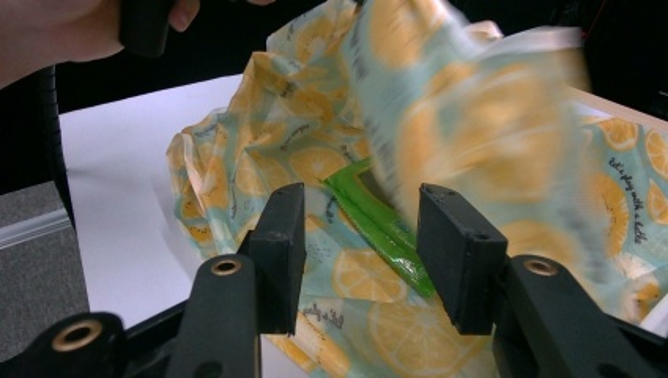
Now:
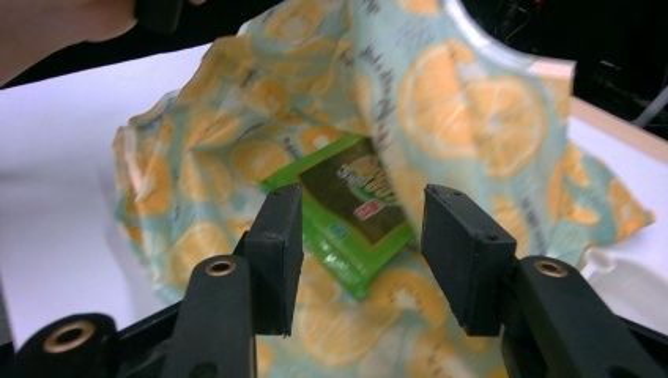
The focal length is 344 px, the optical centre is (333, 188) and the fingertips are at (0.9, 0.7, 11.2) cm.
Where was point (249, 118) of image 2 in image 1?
[295, 122]
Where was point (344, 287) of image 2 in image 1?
[408, 284]
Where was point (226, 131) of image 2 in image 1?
[275, 133]
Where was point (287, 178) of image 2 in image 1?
[348, 178]
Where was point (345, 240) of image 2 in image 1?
[409, 236]
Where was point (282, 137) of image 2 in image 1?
[339, 145]
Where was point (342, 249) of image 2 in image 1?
[407, 245]
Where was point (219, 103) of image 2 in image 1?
[266, 112]
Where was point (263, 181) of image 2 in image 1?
[324, 181]
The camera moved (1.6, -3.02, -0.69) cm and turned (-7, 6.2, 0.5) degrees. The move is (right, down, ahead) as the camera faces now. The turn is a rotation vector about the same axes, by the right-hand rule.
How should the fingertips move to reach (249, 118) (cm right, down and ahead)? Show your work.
Same point in image 1: (295, 122)
Lens distortion: small
Without the rotation = (295, 122) rotated by (7, -6.2, -0.5) degrees = (254, 76)
Shift in y = 76 - 118 = -42 px
Pixels from centre = 76 - 188 = -112 px
Depth = (focal length * move down - pixels from centre * move ahead) / shift = (344 * (-3.02) - (-112) * (-0.69)) / (-42) = (-1038.88 - 77.28) / (-42) = -1116.16 / (-42) = 26.6 cm
Right of the camera = (x - centre x) * depth / focal length = (249 - 333) * 26.6 / 344 = -6.5 cm
Down from the camera = (y - centre y) * depth / focal length = (118 - 188) * 26.6 / 344 = -5.4 cm
From the fingertips = (right, down, depth) - fingertips = (-6.5, -5.4, 26.6) - (0.9, 0.7, 11.2) = (-7.4, -6.1, 15.4) cm
Is that point where the fingertips would close? no
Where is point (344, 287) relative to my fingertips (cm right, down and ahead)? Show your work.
Same point in image 1: (408, 284)
Lens distortion: small
Without the rotation = (408, 284) rotated by (7, -6.2, -0.5) degrees = (369, 238)
Shift in y = 238 - 287 = -49 px
Pixels from centre = 238 - 188 = 50 px
Depth = (focal length * move down - pixels from centre * move ahead) / shift = (344 * (-3.02) - 50 * (-0.69)) / (-49) = (-1038.88 - (-34.5)) / (-49) = -1004.38 / (-49) = 20.5 cm
Right of the camera = (x - centre x) * depth / focal length = (344 - 333) * 20.5 / 344 = 0.7 cm
Down from the camera = (y - centre y) * depth / focal length = (287 - 188) * 20.5 / 344 = 5.9 cm
From the fingertips = (right, down, depth) - fingertips = (0.7, 5.9, 20.5) - (0.9, 0.7, 11.2) = (-0.2, 5.2, 9.3) cm
Is that point where the fingertips would close? no
